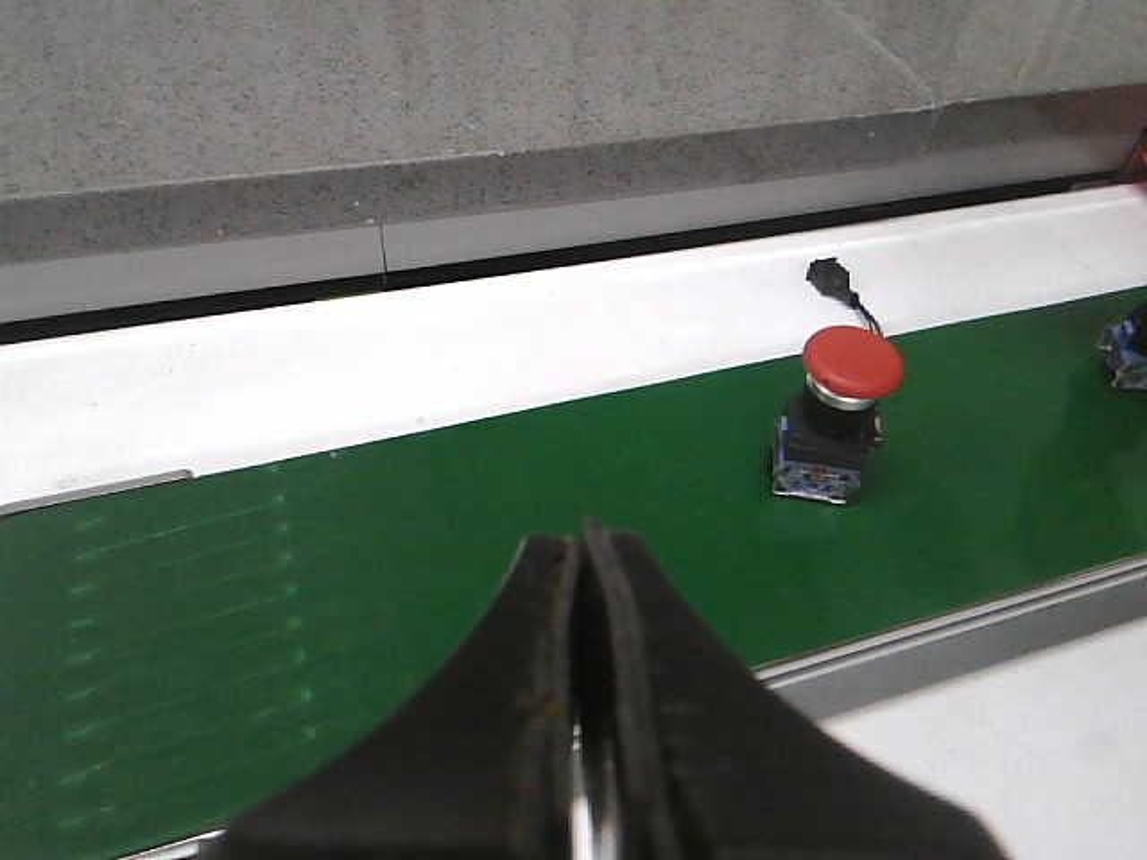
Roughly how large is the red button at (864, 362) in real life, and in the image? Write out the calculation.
Actual span ≈ 3.6 cm
Edge pixels: (805, 362), (902, 362)
Span in pixels = 902 − 805 = 97 px
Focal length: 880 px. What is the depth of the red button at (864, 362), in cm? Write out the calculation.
Distance from the camera = focal length × actual span / span in pixels = 880 × 3.6 / 97 = 32.7 cm
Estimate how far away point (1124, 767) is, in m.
0.38
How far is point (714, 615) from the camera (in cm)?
34.2
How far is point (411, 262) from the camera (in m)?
0.57
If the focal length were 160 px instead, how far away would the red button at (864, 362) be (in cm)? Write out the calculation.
Distance from the camera = focal length × actual span / span in pixels = 160 × 3.6 / 97 = 5.9 cm
